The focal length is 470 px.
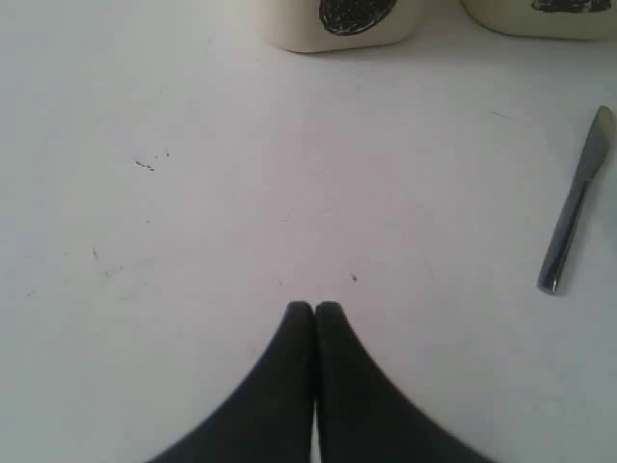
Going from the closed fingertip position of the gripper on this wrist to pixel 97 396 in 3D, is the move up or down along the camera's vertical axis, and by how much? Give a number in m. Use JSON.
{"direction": "down", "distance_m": 0.045}

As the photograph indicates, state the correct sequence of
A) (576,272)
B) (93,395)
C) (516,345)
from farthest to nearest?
(576,272), (516,345), (93,395)

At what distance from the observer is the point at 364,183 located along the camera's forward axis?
1.005 ft

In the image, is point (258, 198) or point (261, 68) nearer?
point (258, 198)

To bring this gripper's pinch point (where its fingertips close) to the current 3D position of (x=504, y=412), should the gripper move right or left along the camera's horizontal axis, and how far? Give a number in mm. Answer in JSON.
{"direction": "right", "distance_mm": 86}

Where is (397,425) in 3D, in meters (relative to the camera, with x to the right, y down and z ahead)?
(0.013, 0.030, 0.067)

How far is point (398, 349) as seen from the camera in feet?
0.748

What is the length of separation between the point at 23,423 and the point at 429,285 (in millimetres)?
195

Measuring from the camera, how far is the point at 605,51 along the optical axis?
0.457 meters

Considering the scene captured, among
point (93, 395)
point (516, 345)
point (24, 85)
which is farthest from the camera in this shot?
point (24, 85)

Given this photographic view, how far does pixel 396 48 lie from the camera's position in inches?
16.86

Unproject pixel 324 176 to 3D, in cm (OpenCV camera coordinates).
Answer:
(1.1, -2.2, 30.7)

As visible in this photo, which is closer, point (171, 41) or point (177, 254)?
point (177, 254)

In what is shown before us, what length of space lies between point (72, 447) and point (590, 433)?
0.217m

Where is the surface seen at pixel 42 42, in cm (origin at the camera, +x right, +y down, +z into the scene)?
(-20.8, -13.2, 37.8)

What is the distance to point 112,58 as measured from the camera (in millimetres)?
374

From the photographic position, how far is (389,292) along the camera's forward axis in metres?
0.250

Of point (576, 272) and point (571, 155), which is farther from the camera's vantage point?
point (571, 155)

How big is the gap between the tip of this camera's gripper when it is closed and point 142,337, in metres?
0.128

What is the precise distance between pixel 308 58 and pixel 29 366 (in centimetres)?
30.4

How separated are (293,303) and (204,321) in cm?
4.3

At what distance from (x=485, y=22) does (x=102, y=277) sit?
411mm

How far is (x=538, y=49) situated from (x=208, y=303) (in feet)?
1.296

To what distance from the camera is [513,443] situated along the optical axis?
8.04 inches

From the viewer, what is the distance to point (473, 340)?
9.31 inches

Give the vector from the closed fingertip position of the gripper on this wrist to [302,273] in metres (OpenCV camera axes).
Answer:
(-0.004, 0.002, 0.133)

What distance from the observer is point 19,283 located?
231 mm
